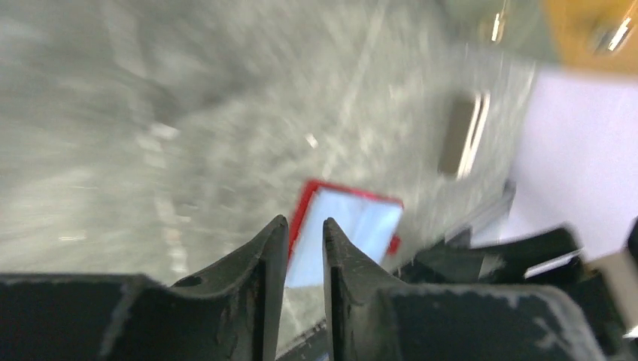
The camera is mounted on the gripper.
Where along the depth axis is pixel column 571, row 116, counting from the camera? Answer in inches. around 22.1 inches
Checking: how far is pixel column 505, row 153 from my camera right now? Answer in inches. around 21.9 inches
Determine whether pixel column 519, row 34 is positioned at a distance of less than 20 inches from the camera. yes
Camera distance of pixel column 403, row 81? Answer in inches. around 12.1 inches
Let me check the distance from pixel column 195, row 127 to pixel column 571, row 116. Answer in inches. around 25.1 inches
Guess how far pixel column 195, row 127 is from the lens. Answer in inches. around 7.7 inches
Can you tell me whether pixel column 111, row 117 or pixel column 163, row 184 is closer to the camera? pixel column 111, row 117
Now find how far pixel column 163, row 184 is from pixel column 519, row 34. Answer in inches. around 11.8 inches
